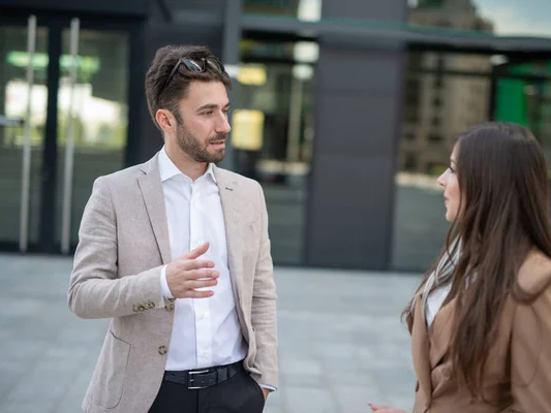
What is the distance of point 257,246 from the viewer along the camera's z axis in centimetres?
245

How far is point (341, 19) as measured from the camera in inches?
380

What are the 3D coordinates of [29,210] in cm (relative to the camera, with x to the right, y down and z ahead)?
(-325, 5, 959)

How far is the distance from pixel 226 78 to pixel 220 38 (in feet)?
25.1

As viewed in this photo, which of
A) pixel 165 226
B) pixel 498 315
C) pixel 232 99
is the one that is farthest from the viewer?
pixel 232 99

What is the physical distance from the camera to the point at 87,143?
31.4ft

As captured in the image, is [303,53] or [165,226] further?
[303,53]

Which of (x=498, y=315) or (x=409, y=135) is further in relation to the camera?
(x=409, y=135)

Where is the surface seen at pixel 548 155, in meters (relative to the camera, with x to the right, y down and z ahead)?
(3.85, -0.72, 10.15)

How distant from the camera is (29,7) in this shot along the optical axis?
9.23 metres

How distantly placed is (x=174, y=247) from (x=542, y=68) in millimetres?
9092

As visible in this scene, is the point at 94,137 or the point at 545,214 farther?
the point at 94,137

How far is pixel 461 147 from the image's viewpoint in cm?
188

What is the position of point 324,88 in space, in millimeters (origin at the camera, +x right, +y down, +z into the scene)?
(652, -1587, 9681)

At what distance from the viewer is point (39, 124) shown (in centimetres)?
952

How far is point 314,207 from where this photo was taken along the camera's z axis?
980 centimetres

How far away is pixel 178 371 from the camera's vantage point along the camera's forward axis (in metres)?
2.23

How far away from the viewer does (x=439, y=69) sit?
1014 cm

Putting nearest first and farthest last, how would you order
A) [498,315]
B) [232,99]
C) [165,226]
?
[498,315]
[165,226]
[232,99]

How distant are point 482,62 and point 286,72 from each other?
2761mm

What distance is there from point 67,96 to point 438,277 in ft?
27.3

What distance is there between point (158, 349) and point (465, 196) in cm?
101

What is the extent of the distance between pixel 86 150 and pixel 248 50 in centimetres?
260
